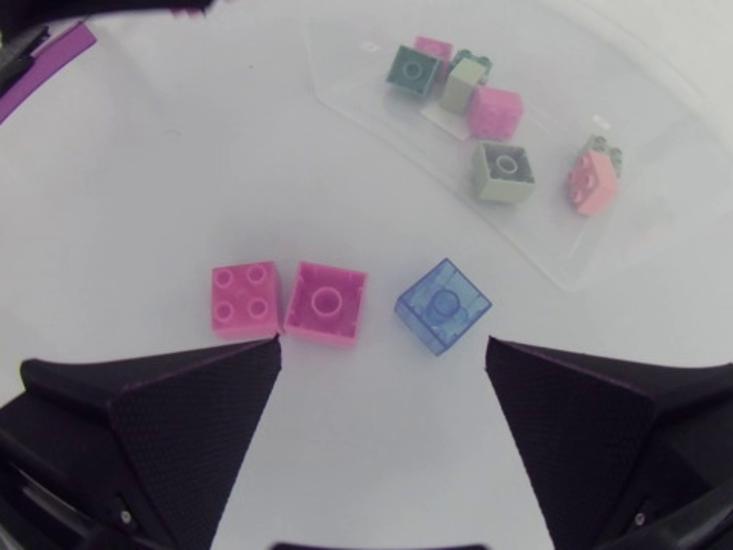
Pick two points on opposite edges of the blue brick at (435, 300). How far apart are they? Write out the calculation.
Actual size ≈ 3.0 cm
Edges: (419, 283), (465, 332)
Size in the image = sqrt((465 - 419)^2 + (332 - 283)^2) = 67 px
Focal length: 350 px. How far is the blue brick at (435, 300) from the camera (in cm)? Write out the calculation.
Distance = focal length * actual size / size in the image = 350 * 3.0 / 67 = 15.7 cm
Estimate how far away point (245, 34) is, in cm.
28.0
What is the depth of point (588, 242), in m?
0.204
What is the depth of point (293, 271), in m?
0.174
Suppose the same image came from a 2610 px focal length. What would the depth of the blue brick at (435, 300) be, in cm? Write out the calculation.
Distance = focal length * actual size / size in the image = 2610 * 3.0 / 67 = 116.9 cm
